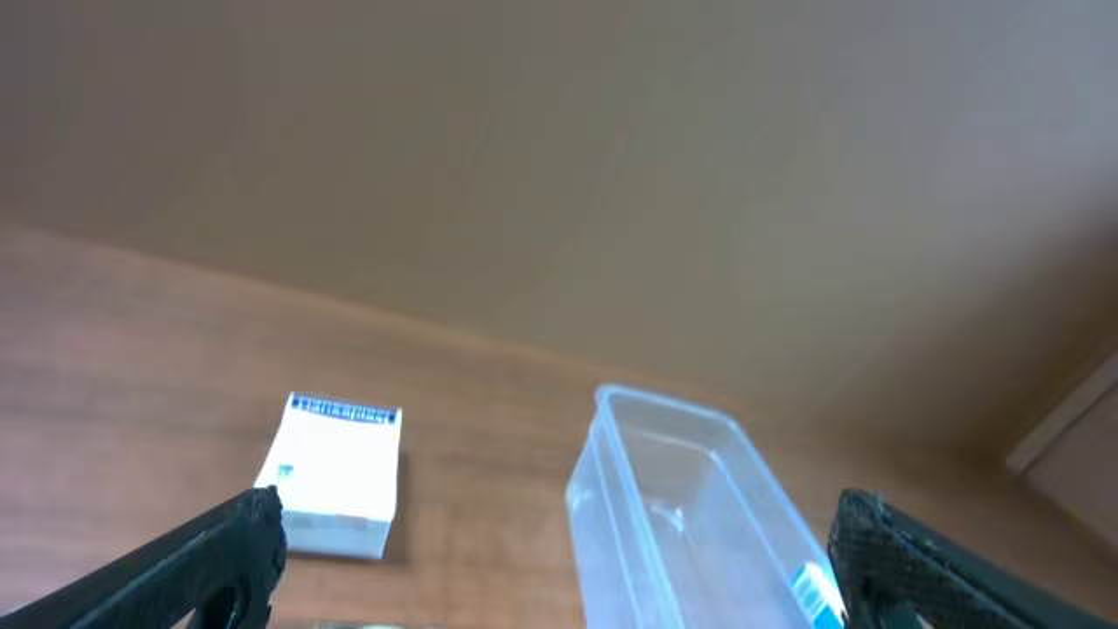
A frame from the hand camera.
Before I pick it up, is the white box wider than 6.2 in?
no

